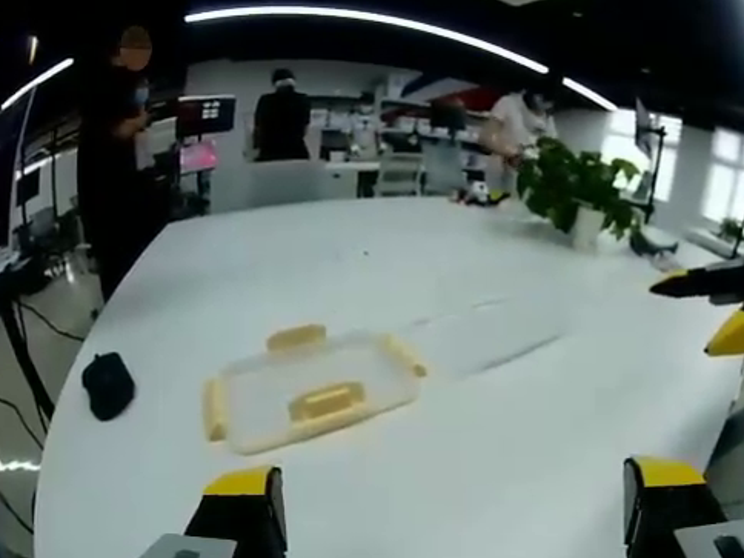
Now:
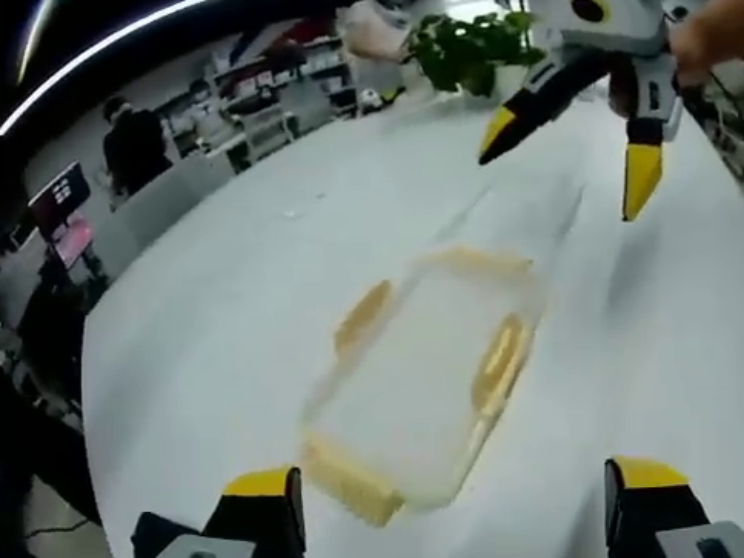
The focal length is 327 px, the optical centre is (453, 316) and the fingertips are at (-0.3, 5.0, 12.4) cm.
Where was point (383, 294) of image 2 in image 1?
[315, 334]
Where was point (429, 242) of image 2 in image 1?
[395, 326]
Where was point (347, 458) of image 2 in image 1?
[222, 402]
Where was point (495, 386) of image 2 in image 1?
[313, 415]
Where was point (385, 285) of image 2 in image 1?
[319, 328]
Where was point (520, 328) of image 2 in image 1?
[361, 396]
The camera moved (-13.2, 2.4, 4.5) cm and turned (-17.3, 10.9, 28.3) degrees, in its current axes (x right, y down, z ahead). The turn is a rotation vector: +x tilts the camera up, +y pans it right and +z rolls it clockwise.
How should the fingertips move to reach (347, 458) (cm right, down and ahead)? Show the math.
Same point in image 1: (222, 402)
Lens distortion: too large to triangulate
Depth ≈ 16.7 cm
Right of the camera ≈ -6.0 cm
Down from the camera ≈ 8.1 cm
From the fingertips = (right, down, depth) − fingertips = (-6.0, 8.1, 16.7) − (-0.3, 5.0, 12.4) = (-5.7, 3.1, 4.3) cm
Between the fingers? no
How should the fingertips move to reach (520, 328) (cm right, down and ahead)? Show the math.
Same point in image 1: (361, 396)
Lens distortion: small
With the camera's turn undone = (361, 396) rotated by (17.3, -10.9, -28.3) degrees = (325, 351)
Parallax in x = 325 − 520 = -195 px
Pixels from centre = 325 − 453 = -128 px
Depth = (focal length × move right − pixels from centre × move ahead) / parallax = (327 × (-13.2) − (-128) × 4.5) / (-195) = (-4316.4 − (-576)) / (-195) = -3740.4 / (-195) = 19.2 cm
Right of the camera = (x − centre x) × depth / focal length = (520 − 453) × 19.2 / 327 = 3.9 cm
Down from the camera = (y − centre y) × depth / focal length = (328 − 316) × 19.2 / 327 = 0.7 cm
From the fingertips = (right, down, depth) − fingertips = (3.9, 0.7, 19.2) − (-0.3, 5.0, 12.4) = (4.2, -4.3, 6.8) cm
Between the fingers? no
